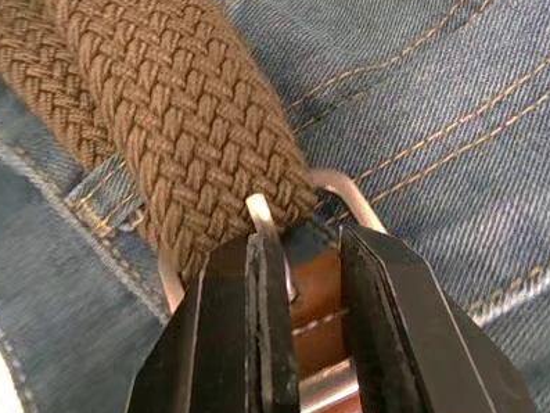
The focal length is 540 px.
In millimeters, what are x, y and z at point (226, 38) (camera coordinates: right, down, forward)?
(-10, -34, 108)

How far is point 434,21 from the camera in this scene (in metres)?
0.150

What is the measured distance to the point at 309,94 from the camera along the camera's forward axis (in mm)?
141

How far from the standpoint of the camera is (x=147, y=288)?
0.125m

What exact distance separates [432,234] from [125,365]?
75 millimetres

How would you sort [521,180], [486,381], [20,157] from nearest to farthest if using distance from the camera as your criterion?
[486,381], [521,180], [20,157]

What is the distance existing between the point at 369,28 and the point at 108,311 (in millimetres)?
103

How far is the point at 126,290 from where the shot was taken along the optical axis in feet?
0.428

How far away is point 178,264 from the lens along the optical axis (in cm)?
10.3

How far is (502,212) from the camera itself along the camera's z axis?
0.114 m

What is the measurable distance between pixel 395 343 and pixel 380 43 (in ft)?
0.339

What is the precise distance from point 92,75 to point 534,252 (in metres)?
0.092

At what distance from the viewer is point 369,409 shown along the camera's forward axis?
7.8 cm

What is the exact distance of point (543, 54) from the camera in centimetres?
13.1

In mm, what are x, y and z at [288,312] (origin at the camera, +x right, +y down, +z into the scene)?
(2, 14, 72)

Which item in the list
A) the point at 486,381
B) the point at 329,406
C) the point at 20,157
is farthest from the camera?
the point at 20,157

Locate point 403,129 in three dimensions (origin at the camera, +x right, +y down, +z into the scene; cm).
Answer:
(3.0, -1.8, 13.0)

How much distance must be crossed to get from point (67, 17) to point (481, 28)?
9.9 centimetres

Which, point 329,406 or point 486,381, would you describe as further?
point 329,406

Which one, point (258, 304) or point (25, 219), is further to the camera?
point (25, 219)

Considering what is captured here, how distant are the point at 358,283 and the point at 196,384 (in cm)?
3.3

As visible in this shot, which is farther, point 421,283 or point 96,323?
point 96,323

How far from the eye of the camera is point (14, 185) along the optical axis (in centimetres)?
15.5
